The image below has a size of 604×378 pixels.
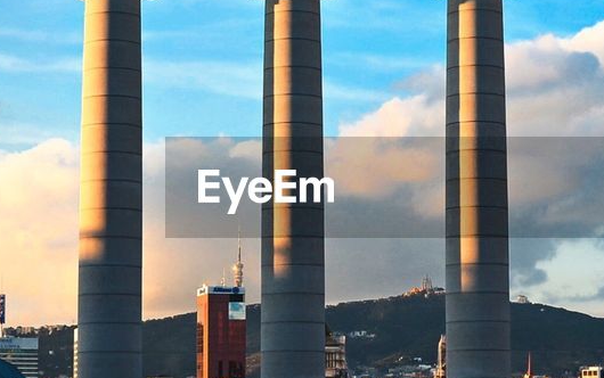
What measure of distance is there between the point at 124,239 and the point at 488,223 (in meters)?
13.1

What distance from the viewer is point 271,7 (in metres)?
53.3

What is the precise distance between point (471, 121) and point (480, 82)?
1473mm

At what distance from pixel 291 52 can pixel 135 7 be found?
6.16 m

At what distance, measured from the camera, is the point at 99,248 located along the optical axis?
52066 mm

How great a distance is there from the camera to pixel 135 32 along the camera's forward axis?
53.4 metres

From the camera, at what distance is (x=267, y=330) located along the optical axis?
52322 millimetres

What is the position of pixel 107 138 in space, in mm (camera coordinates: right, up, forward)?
(-7026, 1840, 52516)

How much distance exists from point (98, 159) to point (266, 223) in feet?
21.3

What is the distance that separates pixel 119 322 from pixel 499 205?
14364mm

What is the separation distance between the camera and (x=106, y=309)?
51.8 metres

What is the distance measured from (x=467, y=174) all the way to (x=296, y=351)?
29.2ft

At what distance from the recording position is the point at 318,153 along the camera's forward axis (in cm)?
5214

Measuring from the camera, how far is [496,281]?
51.5 meters

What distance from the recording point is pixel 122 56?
52953 mm

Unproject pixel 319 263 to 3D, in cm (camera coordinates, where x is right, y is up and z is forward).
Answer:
(64, -271, 5212)

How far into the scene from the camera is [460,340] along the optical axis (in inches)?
2043

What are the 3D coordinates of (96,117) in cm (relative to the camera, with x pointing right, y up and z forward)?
(-745, 259, 5263)
